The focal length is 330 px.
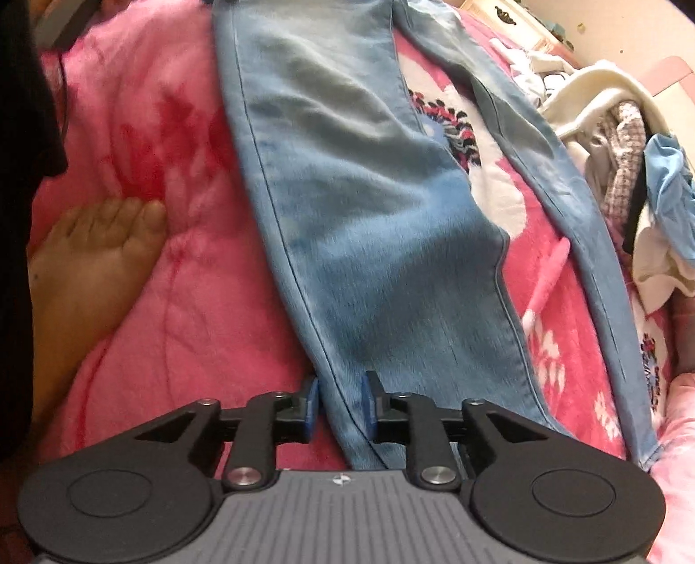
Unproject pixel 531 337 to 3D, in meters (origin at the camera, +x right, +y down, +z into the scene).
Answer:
(0.130, 0.037, 0.207)

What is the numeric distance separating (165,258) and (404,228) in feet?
0.43

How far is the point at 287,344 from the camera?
15.4 centimetres

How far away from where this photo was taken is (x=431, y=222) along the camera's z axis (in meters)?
0.18

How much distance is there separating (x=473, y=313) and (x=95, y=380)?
21.0cm

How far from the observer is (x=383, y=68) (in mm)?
248

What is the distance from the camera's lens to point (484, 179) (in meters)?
0.25

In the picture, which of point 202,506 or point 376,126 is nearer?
point 202,506

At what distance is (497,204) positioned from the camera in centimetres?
24.6

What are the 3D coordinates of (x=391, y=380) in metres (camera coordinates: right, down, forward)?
(0.021, 0.048, 0.156)

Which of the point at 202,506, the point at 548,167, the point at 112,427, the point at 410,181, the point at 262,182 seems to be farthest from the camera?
the point at 548,167

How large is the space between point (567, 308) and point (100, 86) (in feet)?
1.34

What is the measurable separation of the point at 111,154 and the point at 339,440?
0.714 ft

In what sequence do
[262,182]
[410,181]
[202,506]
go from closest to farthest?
[202,506], [262,182], [410,181]

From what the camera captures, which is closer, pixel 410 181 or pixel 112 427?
pixel 112 427

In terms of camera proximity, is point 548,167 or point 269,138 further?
point 548,167

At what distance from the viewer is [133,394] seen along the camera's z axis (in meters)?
0.13

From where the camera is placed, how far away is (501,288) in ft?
0.63

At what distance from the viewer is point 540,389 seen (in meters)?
0.18

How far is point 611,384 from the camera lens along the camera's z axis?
0.23 metres

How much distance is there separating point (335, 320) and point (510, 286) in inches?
5.35

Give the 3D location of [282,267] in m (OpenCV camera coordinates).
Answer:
(-0.030, -0.007, 0.156)

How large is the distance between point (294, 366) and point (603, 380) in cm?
28.1
